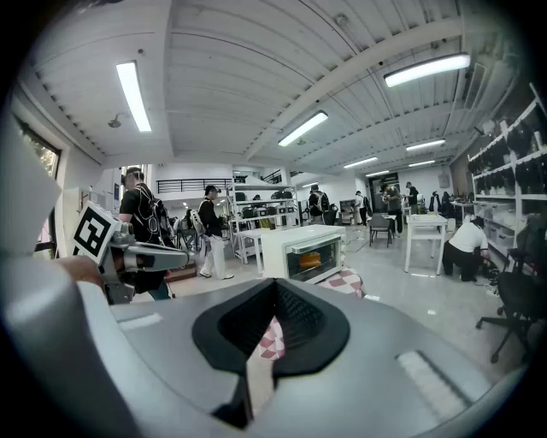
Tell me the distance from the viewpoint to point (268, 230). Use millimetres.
2605
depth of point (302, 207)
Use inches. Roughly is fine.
181
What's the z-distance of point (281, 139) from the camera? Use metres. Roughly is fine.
2.42
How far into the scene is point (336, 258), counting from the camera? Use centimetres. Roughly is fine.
67
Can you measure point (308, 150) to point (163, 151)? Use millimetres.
3772
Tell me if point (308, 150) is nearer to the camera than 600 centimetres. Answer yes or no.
Yes.
